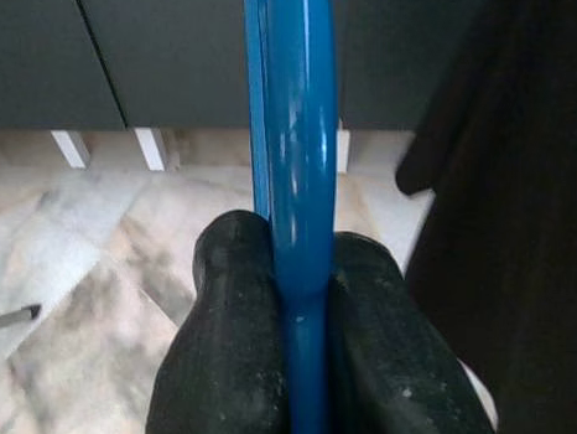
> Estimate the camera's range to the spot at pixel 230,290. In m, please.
0.068
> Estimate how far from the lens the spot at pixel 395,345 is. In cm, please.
6.3
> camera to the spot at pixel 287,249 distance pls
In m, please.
0.070
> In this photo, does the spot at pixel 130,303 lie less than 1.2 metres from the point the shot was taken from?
yep
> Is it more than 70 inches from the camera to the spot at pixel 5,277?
nope
